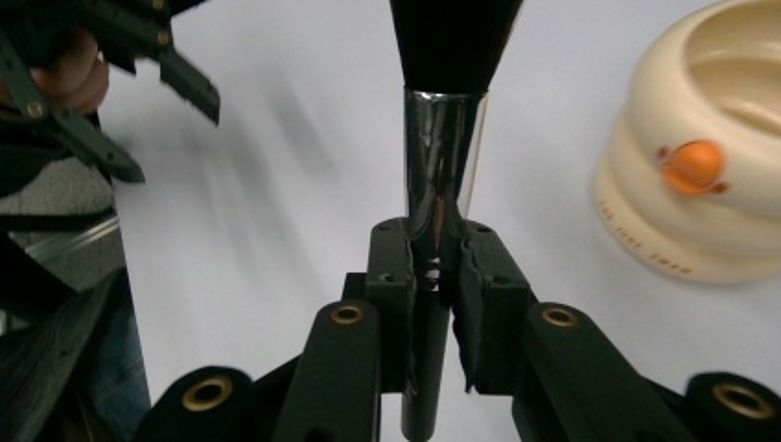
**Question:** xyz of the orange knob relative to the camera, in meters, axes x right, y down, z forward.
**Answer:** (0.107, -0.021, 0.139)

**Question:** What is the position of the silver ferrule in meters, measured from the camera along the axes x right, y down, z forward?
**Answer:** (0.010, -0.020, 0.076)

